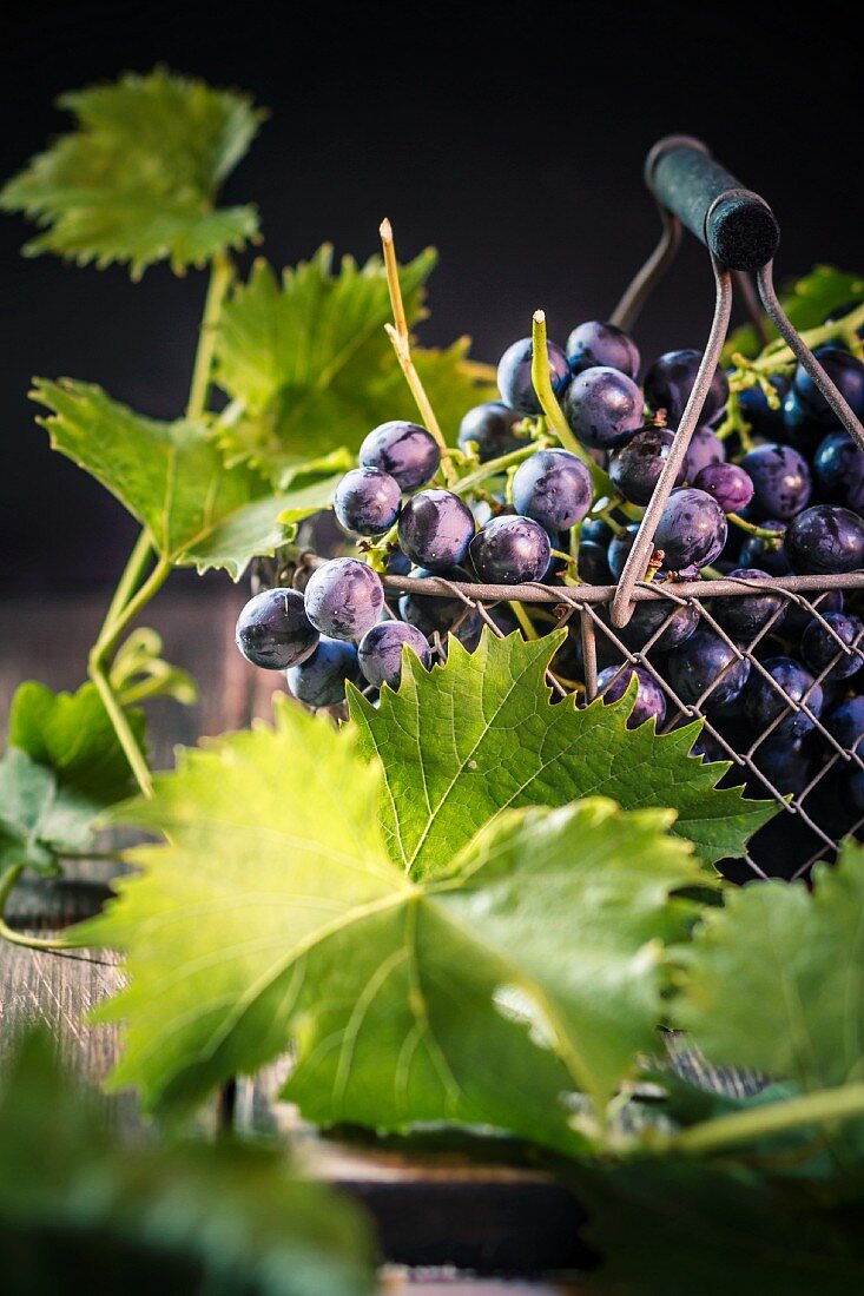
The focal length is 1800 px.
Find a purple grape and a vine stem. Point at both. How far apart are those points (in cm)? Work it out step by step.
Purple grape: pixel (680, 387), depth ≈ 48.5 cm
Vine stem: pixel (404, 350), depth ≈ 47.1 cm
Difference across the image ≈ 7.4 cm
Depth difference = 48.5 - 47.1 = 1.4 cm
Distance = sqrt(difference across the image^2 + depth difference^2) = sqrt(7.4^2 + 1.4^2) = 7.5 cm
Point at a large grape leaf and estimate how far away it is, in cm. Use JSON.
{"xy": [383, 944], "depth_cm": 38.7}
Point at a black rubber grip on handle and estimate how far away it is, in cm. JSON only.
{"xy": [712, 203], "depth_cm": 46.1}
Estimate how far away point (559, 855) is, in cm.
39.3
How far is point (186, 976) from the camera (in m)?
0.380
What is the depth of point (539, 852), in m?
0.394
